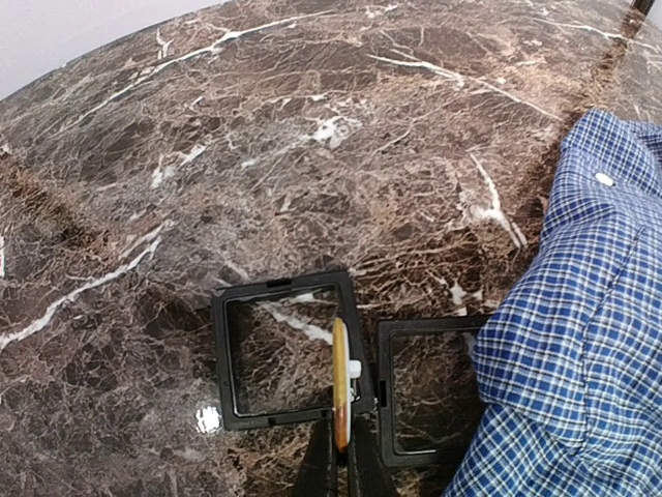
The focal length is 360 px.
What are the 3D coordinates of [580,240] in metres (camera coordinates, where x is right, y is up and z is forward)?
(0.113, 0.003, 0.130)

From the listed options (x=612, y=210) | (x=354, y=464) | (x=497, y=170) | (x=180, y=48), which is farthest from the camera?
(x=180, y=48)

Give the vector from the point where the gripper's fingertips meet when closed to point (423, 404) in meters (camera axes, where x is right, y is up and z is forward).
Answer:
(0.044, -0.020, 0.060)

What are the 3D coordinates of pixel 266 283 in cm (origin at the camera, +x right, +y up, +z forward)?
(-2.9, -1.7, 16.9)

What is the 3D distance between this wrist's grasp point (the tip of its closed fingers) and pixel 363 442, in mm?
20

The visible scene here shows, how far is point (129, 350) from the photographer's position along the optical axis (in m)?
0.166

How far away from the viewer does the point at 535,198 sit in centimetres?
20.0

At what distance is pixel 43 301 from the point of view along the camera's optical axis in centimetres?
17.7

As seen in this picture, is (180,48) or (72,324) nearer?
(72,324)

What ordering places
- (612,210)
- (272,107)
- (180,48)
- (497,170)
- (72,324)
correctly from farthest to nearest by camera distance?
(180,48) → (272,107) → (497,170) → (72,324) → (612,210)

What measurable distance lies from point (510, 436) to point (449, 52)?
29.0 centimetres

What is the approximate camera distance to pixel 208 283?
0.596ft

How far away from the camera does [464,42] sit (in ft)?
0.900

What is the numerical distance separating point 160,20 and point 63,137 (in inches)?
7.02

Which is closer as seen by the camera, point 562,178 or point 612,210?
point 612,210

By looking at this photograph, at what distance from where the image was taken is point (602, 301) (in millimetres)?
108

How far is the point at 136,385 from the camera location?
0.518 ft

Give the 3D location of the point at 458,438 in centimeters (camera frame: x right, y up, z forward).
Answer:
(6.3, -9.1, 14.4)

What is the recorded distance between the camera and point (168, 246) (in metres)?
0.192

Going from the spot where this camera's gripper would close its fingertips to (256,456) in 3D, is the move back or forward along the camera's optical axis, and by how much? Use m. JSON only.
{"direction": "forward", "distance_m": 0.052}

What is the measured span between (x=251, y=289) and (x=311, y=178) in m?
0.077

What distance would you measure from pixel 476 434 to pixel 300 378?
83 millimetres

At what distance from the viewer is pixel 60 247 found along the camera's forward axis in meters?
0.194

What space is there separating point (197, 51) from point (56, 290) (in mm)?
233

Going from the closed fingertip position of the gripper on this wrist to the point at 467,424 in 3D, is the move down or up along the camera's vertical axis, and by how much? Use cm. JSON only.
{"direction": "down", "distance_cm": 3.1}

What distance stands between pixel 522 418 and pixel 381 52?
277 mm

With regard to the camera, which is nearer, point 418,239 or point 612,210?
point 612,210
